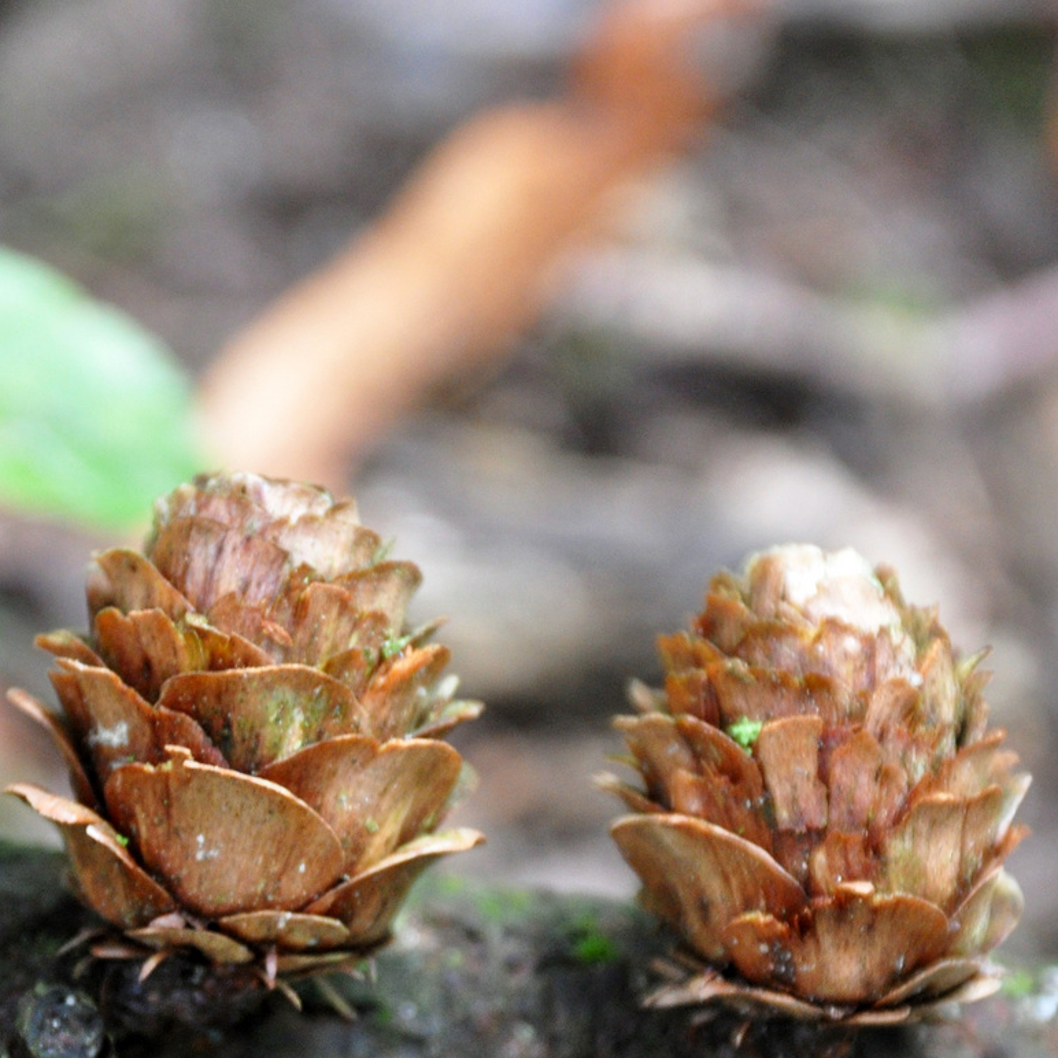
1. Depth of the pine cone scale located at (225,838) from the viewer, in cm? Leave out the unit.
11.4
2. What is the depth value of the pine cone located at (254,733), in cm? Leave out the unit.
11.5
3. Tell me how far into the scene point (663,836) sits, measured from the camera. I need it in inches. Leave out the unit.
4.7
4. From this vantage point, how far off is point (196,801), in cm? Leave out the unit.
11.3
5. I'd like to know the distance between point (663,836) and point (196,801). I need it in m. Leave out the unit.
0.026
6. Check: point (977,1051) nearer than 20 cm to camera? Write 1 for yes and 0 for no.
1
